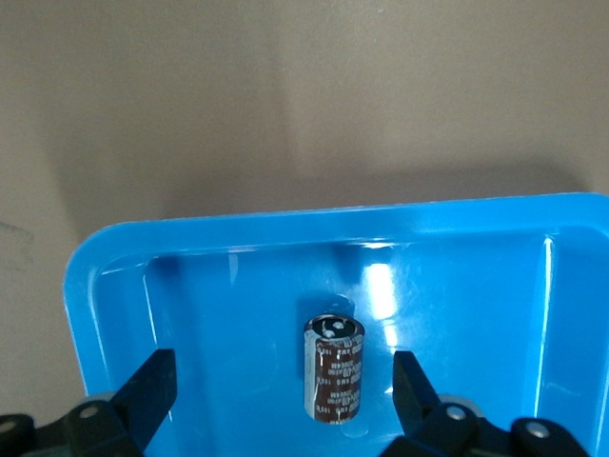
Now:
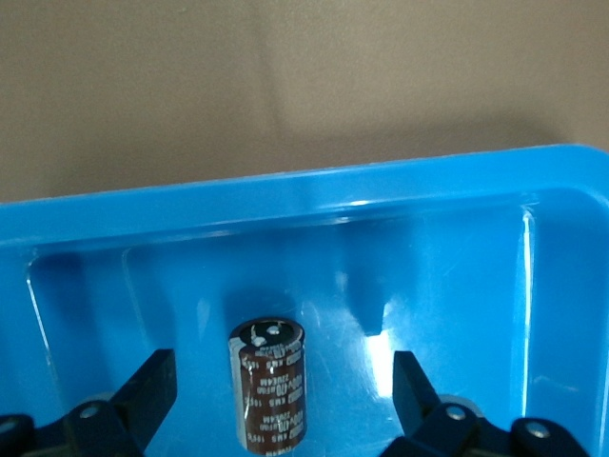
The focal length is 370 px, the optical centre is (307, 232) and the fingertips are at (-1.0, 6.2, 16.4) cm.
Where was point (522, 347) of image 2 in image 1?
[538, 353]
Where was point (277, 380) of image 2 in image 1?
[344, 365]
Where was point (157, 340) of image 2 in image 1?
[248, 329]
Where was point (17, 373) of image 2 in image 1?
[136, 351]
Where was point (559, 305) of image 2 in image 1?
[571, 318]
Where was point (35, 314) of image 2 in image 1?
[147, 305]
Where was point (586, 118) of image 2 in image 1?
[603, 165]
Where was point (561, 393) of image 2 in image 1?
[568, 395]
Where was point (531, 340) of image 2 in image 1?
[546, 347]
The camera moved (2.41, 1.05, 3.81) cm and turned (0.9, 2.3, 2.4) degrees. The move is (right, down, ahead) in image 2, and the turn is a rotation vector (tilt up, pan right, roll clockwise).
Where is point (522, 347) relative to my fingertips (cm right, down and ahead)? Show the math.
Same point in image 1: (538, 353)
Lens distortion: small
With the camera's turn undone = (538, 353) rotated by (-0.9, -2.3, -2.4) degrees = (524, 347)
Shift in x = 524 - 522 = 2 px, too small to triangulate
Depth by eye ≈ 17.0 cm
Right of the camera ≈ 10.0 cm
Down from the camera ≈ 5.4 cm
From the fingertips = (right, down, depth) - fingertips = (10.0, 5.4, 17.0) - (-1.0, 6.2, 16.4) = (11.0, -0.8, 0.6) cm
Would the fingertips close on that exact spot? no
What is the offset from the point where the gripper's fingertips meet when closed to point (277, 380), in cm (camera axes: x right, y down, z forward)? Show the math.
Same point in image 1: (344, 365)
Lens distortion: small
With the camera's turn undone = (344, 365) rotated by (-0.9, -2.3, -2.4) degrees = (335, 370)
Shift in x = 335 - 277 = 58 px
Pixels from centre = 335 - 307 = 28 px
Depth = (focal length * move right - pixels from centre * move ahead) / shift = (370 * 2.41 - 28 * 3.81) / 58 = (891.7 - 106.68) / 58 = 785.02 / 58 = 13.5 cm
Right of the camera = (x - centre x) * depth / focal length = (277 - 307) * 13.5 / 370 = -1.1 cm
Down from the camera = (y - centre y) * depth / focal length = (380 - 232) * 13.5 / 370 = 5.4 cm
From the fingertips = (right, down, depth) - fingertips = (-1.1, 5.4, 13.5) - (-1.0, 6.2, 16.4) = (-0.1, -0.8, -2.9) cm
Would the fingertips close on that exact spot? maybe
